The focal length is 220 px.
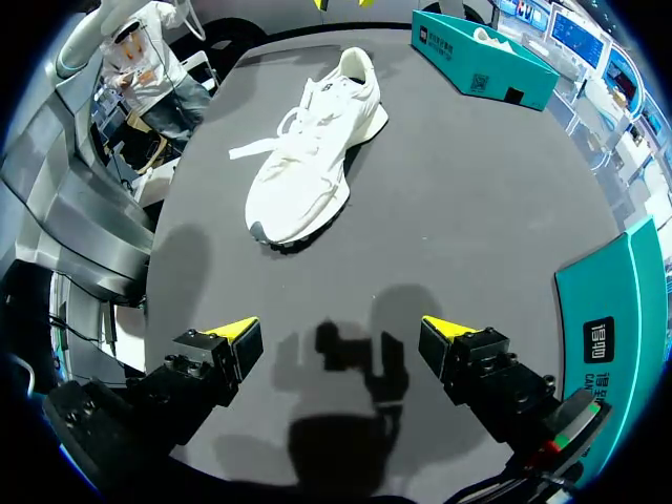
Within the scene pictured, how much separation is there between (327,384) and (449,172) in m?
0.305

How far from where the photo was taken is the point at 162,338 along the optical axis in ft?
0.722

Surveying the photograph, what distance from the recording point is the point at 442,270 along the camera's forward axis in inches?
8.89

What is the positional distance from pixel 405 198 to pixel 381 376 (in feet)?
0.674

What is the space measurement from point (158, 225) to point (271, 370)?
0.315m

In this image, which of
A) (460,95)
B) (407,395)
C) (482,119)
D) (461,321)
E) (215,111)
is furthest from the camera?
(215,111)

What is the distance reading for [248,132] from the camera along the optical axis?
1.154 ft

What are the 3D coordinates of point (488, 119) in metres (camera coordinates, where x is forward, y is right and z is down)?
(0.317, 0.293, -0.243)

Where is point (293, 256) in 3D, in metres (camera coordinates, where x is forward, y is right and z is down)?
(0.250, -0.054, 0.017)

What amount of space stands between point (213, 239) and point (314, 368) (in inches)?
8.26

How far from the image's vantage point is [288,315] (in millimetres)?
225

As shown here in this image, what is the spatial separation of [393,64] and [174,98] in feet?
3.636

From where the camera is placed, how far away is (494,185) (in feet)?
0.852

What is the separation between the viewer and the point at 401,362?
0.637ft

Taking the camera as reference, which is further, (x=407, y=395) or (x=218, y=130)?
(x=218, y=130)

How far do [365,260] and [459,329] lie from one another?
156mm

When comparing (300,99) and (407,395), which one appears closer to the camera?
(407,395)

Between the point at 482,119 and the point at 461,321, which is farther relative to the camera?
the point at 482,119

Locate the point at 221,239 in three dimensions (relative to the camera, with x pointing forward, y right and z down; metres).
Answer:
(0.270, -0.161, -0.003)

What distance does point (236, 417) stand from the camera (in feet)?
0.586

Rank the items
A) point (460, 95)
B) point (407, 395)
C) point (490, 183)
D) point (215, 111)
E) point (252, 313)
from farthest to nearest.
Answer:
point (215, 111) → point (460, 95) → point (490, 183) → point (252, 313) → point (407, 395)

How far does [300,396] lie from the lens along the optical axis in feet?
0.619

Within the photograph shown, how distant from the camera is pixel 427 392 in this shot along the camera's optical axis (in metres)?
0.177
